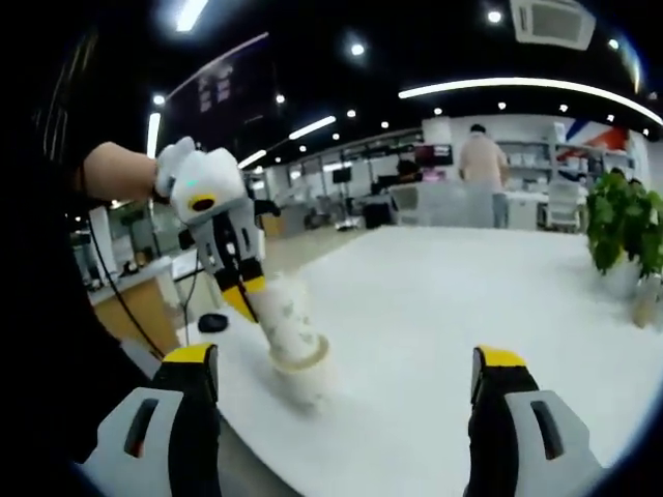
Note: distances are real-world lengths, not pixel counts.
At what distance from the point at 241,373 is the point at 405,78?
4.329 meters

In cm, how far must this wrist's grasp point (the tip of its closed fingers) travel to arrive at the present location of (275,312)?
9.8

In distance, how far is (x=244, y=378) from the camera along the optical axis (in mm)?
313

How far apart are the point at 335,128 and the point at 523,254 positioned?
568.3 centimetres

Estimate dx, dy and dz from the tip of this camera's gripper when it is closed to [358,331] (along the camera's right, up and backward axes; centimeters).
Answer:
(2.2, -10.2, -28.8)

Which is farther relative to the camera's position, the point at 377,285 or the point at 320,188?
the point at 320,188

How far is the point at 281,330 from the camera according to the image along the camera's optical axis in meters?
0.197

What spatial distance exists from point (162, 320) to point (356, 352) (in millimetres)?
1939

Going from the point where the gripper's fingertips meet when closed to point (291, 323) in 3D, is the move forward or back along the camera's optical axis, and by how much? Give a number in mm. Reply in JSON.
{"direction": "forward", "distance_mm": 71}

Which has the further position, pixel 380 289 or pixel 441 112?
pixel 441 112

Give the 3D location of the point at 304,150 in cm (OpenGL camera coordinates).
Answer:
(-102.7, 273.3, -540.1)

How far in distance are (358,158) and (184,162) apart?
5722 mm

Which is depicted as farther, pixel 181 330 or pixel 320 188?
pixel 320 188

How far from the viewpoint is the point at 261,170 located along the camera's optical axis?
5.514 metres

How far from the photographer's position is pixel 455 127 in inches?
159.43

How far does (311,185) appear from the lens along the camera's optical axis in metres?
5.641

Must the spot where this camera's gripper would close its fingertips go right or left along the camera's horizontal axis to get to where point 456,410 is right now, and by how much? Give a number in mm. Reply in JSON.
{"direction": "right", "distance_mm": 135}

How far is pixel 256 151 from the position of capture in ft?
17.117

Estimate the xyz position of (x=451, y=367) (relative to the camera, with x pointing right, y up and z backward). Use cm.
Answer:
(16.7, -17.7, -27.6)

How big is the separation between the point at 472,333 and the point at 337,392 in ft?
0.847

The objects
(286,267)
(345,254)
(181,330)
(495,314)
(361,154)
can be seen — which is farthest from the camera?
(361,154)

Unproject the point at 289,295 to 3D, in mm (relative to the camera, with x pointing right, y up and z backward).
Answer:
(-49, -40, -197)

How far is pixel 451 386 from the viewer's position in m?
0.240

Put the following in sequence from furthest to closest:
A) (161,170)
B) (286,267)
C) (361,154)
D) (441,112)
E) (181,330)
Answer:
(361,154), (441,112), (286,267), (181,330), (161,170)

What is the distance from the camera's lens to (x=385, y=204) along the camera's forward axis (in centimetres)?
439.2

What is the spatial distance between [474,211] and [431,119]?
4635mm

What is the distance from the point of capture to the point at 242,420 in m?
0.223
